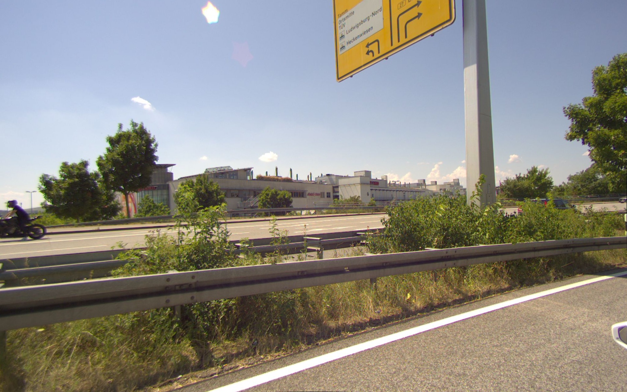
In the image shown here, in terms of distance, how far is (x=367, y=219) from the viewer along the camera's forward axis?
72.3 ft

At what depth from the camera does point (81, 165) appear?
29854 millimetres

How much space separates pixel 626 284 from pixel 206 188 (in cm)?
3412

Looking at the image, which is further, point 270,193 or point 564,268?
point 270,193

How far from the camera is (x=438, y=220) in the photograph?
20.8ft

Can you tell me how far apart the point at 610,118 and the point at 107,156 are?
30.8 m

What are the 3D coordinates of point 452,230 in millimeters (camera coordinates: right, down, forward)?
(2687, 598, 6327)

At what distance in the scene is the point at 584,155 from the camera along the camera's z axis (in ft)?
44.2

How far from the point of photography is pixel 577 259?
293 inches

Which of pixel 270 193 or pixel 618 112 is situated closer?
pixel 618 112

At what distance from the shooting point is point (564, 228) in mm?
8540

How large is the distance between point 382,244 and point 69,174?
3269 cm

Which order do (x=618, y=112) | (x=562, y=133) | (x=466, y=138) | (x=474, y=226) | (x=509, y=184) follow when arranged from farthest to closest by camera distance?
(x=509, y=184)
(x=562, y=133)
(x=618, y=112)
(x=466, y=138)
(x=474, y=226)

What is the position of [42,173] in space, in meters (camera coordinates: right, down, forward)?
(-24.48, -2.14, 28.82)

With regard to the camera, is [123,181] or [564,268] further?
[123,181]

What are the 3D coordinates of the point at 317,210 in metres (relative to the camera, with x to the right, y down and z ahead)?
(0.23, 1.27, 34.55)

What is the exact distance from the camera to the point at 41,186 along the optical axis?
2884cm

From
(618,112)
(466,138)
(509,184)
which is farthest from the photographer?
(509,184)

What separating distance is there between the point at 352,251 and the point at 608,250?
755 centimetres

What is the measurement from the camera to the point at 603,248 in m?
8.40

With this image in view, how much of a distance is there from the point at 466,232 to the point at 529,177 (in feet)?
195

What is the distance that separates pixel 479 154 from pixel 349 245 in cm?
384

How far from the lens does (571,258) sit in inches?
295
